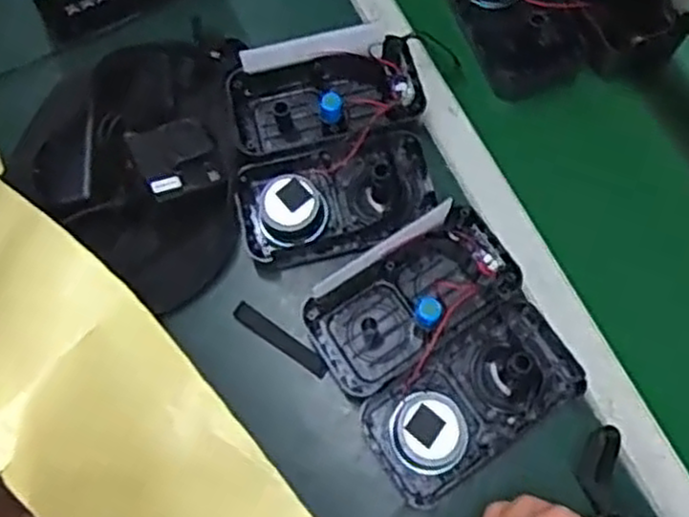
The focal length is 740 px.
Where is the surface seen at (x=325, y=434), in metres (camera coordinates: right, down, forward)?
(-0.016, 0.151, 0.674)

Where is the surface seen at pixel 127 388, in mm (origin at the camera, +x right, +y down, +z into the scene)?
(-168, 99, 594)

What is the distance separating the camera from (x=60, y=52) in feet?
2.47

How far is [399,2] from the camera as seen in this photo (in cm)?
75.7

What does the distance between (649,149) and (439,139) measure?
0.19 m

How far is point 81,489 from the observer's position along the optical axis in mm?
583

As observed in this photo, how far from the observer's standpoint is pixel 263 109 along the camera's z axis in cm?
73.2

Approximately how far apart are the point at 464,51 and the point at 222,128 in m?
0.26

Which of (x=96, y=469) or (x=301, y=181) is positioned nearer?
(x=96, y=469)

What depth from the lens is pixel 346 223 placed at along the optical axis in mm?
707

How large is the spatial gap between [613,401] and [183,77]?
19.17 inches

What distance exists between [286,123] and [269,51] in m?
0.09

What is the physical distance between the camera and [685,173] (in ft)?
2.18

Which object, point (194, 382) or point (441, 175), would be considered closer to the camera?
point (194, 382)

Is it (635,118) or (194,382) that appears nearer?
(194,382)

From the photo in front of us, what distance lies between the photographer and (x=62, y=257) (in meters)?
0.61

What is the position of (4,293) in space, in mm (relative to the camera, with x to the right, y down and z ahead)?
(-276, 27, 610)

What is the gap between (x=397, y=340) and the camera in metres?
0.68

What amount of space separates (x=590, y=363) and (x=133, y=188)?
0.43 m

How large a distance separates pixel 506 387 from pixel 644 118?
282mm

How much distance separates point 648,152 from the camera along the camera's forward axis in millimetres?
680
